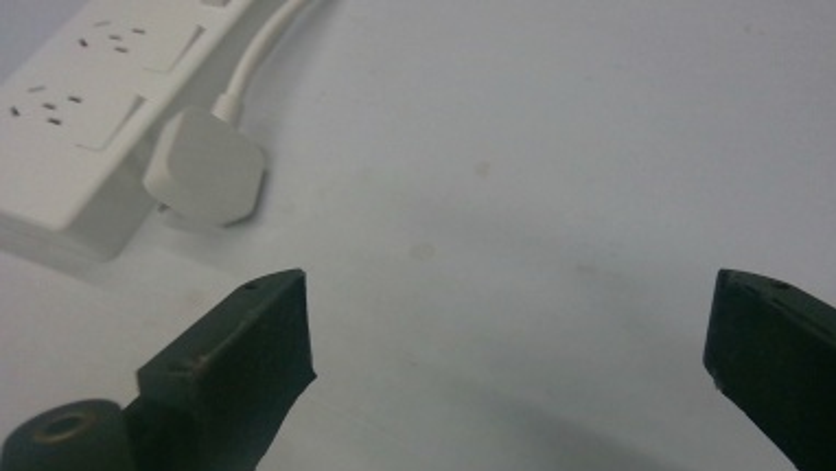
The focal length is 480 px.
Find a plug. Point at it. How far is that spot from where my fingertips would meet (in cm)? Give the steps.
Where the fingertips would meet: at (500, 299), depth ≈ 11.2 cm
Plug: at (204, 174), depth ≈ 17.2 cm
Ahead = object depth - fingertip depth = 17.2 - 11.2 = 6.0 cm
Right of the fingertips ≈ -10.3 cm
Down from the fingertips ≈ -4.1 cm
Straight-line distance = √(ahead² + right² + down²) = √(6.0² + (-10.3)² + (-4.1)²) = 12.6 cm
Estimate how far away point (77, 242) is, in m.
0.18
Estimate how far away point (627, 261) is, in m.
0.16
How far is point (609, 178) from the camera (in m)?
0.18
